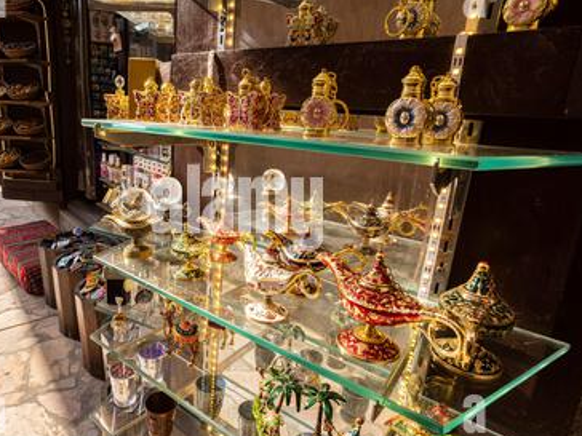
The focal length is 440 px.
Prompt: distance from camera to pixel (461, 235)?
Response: 607 mm

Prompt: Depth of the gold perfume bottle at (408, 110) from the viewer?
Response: 469 mm

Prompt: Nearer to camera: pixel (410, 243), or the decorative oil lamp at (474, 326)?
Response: The decorative oil lamp at (474, 326)

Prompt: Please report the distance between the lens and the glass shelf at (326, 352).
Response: 532 mm

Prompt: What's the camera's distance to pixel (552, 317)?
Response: 550 mm

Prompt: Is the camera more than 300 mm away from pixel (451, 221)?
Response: Yes

